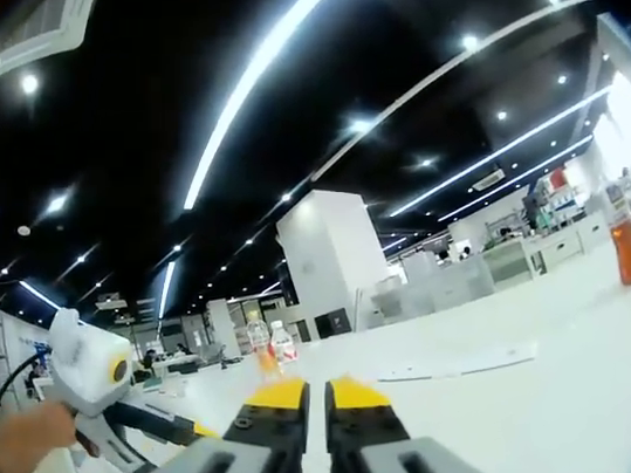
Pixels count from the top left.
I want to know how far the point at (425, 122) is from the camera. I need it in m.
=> Approximately 3.021 meters
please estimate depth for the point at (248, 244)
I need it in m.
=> Approximately 4.541 meters
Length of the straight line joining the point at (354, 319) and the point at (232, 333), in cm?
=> Approximately 329.9 centimeters
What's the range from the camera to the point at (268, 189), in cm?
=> Approximately 350.1 centimeters
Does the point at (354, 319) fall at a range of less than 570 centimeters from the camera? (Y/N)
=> Y
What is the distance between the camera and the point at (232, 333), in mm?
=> Approximately 4956 millimeters
